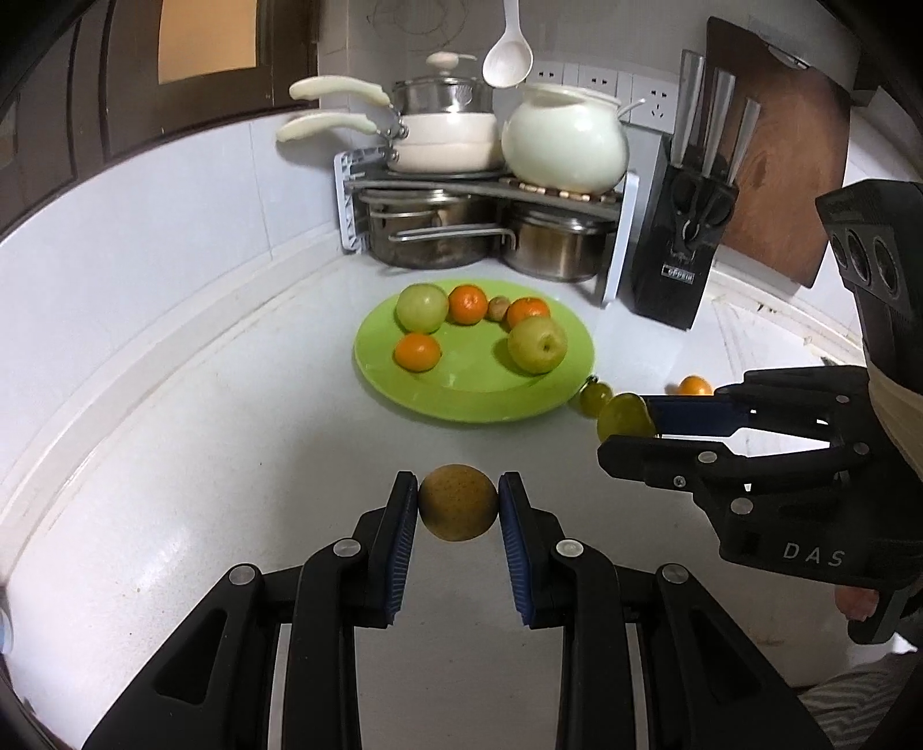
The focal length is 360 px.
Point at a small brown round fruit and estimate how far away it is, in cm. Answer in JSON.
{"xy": [458, 501], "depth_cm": 11.1}
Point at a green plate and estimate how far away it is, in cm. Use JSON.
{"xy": [462, 398], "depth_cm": 27.4}
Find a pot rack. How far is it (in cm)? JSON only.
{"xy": [484, 191], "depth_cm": 36.9}
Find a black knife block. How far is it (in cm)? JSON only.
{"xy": [681, 253], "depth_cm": 33.7}
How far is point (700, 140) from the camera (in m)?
0.23
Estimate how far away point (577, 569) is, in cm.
7.0
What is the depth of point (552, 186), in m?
0.34
